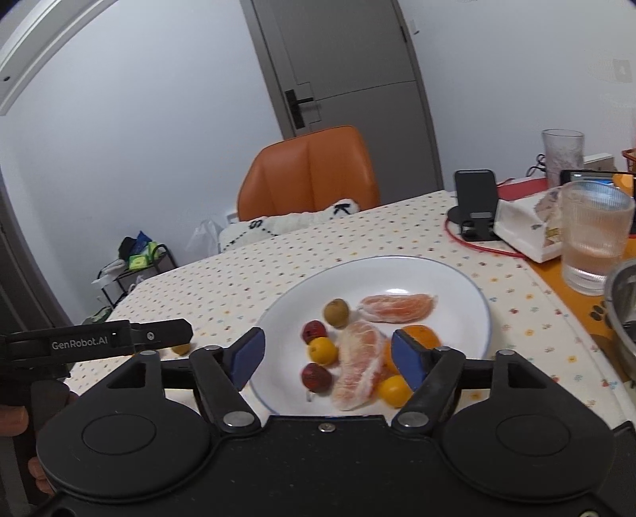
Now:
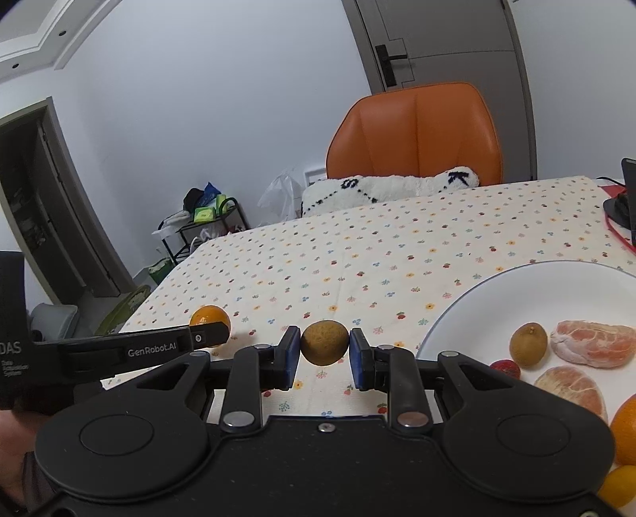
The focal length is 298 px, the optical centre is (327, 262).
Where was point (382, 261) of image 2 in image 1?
[262, 279]
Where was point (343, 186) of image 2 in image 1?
[250, 226]
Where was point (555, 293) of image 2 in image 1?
[361, 279]
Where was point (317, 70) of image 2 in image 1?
[233, 118]
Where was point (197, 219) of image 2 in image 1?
[132, 266]
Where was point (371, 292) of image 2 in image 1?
[251, 299]
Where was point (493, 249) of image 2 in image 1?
[339, 260]
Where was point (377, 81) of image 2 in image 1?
[287, 124]
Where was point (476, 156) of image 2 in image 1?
[356, 189]
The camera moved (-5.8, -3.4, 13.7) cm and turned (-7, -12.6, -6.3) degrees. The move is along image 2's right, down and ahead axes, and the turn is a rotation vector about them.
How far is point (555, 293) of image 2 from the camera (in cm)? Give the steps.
Same point in image 1: (361, 279)
Lens distortion: too large to triangulate
Depth ≈ 16.6 cm
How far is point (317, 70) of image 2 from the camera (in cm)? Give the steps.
Same point in image 1: (233, 118)
Lens distortion: too large to triangulate
Depth ≈ 135.2 cm
